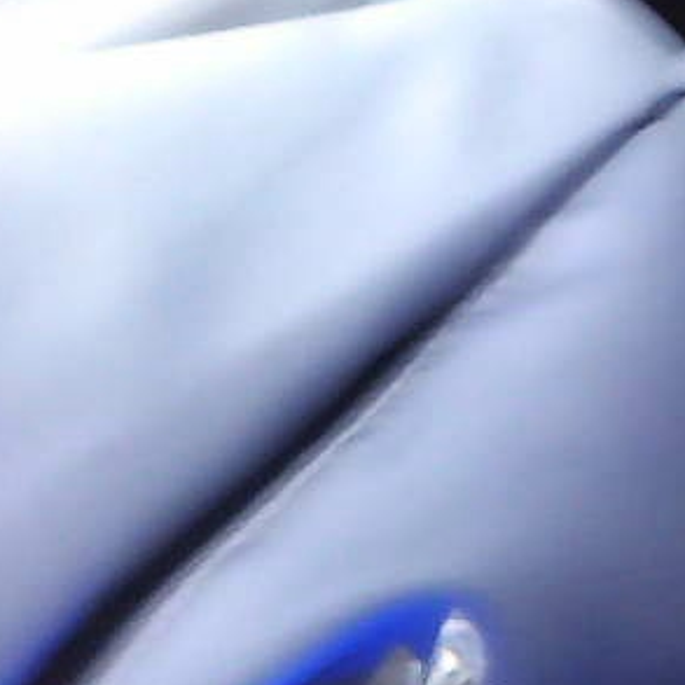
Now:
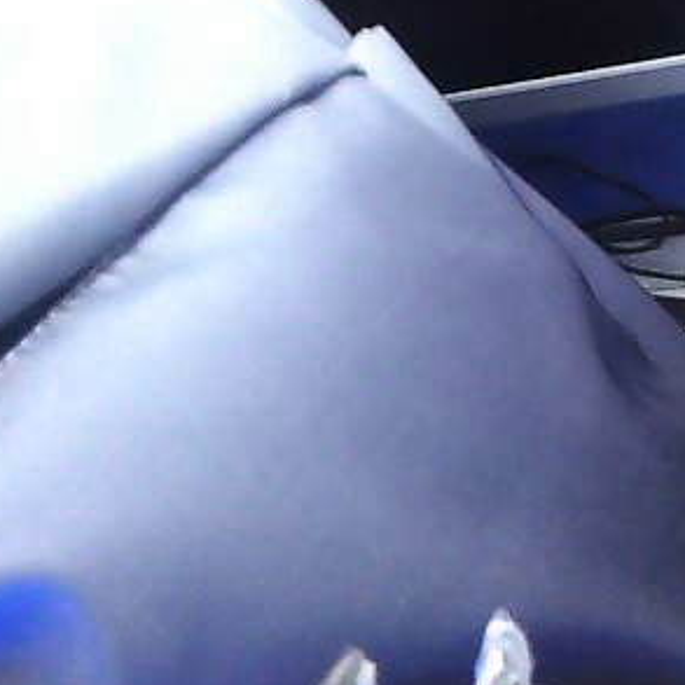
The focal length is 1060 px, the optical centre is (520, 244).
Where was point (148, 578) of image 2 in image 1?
[546, 593]
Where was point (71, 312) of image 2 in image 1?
[458, 330]
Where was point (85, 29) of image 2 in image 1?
[454, 62]
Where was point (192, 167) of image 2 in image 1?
[555, 188]
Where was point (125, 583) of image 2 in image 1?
[525, 596]
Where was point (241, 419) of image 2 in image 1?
[621, 441]
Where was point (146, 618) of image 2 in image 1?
[546, 632]
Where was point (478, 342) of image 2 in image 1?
out of view
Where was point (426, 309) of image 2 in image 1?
out of view
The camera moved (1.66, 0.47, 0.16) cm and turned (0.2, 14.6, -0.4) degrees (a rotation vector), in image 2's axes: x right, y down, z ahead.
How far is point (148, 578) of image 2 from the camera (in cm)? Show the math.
Match in image 1: (546, 593)
Lens distortion: small
Without the rotation = (546, 593) rotated by (-0.2, -14.6, 0.4) degrees = (269, 606)
Shift in x = 269 - 148 = 121 px
Pixels from centre = 269 - 520 = -251 px
Depth = (focal length * move right - pixels from centre * move ahead) / shift = (1060 * 1.66 - (-251) * 0.16) / 121 = (1759.6 - (-40.16)) / 121 = 1799.76 / 121 = 14.9 cm
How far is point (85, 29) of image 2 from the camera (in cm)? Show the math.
Match in image 1: (454, 62)
Lens distortion: small
Without the rotation = (454, 62) rotated by (-0.2, -14.6, 0.4) degrees = (174, 55)
Shift in x = 174 - 85 = 89 px
Pixels from centre = 174 - 520 = -346 px
Depth = (focal length * move right - pixels from centre * move ahead) / shift = (1060 * 1.66 - (-346) * 0.16) / 89 = (1759.6 - (-55.36)) / 89 = 1814.96 / 89 = 20.4 cm
